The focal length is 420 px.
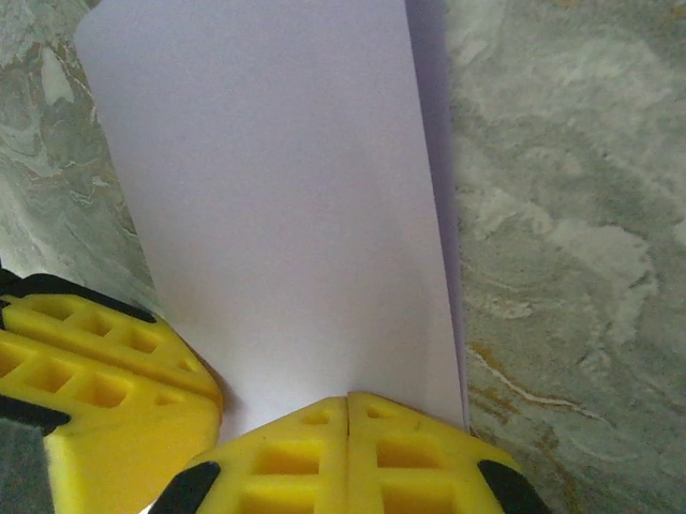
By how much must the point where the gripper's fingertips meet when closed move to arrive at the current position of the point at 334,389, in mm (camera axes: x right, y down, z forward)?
(-3, -5, 3)

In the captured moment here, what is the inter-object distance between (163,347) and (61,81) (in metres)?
0.094

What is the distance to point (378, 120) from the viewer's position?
0.238 feet

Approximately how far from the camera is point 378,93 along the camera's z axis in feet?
0.233

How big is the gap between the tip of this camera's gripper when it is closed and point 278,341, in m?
0.025

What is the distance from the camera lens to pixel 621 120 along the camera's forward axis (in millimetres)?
53

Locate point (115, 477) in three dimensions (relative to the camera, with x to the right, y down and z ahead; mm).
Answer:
(-51, 49, 93)

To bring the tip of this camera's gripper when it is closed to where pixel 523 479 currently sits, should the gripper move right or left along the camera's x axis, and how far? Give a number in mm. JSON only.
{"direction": "right", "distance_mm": 24}

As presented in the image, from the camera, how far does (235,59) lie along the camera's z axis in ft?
0.288

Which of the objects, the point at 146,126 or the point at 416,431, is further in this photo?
the point at 146,126

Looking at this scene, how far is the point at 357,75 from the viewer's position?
0.072m

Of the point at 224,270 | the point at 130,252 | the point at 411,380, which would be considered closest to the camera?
the point at 411,380

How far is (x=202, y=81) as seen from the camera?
3.76 inches

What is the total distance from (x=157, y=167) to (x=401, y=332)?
0.267ft

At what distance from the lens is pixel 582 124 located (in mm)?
55

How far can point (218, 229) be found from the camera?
106 mm

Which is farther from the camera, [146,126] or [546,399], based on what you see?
[146,126]

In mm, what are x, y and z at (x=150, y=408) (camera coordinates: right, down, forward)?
(-46, 36, 100)

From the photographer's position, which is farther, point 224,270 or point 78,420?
point 224,270

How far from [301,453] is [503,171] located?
2.24 inches

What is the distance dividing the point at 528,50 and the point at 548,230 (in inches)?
0.99

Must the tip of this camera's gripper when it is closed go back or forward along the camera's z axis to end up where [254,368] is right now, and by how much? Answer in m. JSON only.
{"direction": "forward", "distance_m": 0.019}

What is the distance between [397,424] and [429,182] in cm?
4.3

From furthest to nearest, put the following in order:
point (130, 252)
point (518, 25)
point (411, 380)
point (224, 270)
point (130, 252) → point (224, 270) → point (411, 380) → point (518, 25)

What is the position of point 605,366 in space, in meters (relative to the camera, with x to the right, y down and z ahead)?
(0.039, 0.016, 0.061)

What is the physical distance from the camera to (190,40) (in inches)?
3.71

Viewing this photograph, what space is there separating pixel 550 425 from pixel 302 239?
0.057 meters
